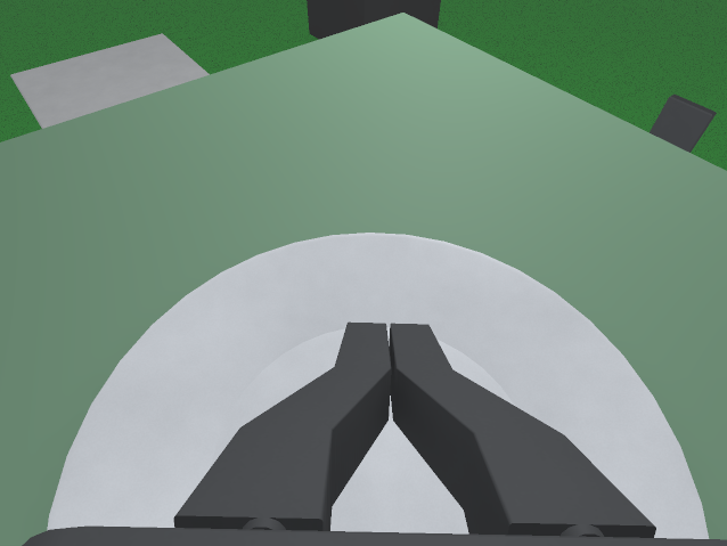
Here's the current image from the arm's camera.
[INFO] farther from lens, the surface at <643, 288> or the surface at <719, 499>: The surface at <643, 288>.
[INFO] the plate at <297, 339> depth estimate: 0.257 m.
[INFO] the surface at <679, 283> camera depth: 0.291 m.
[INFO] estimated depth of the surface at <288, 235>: 0.315 m.
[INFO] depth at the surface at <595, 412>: 0.221 m.
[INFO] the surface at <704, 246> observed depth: 0.312 m.
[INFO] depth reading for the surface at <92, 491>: 0.192 m.
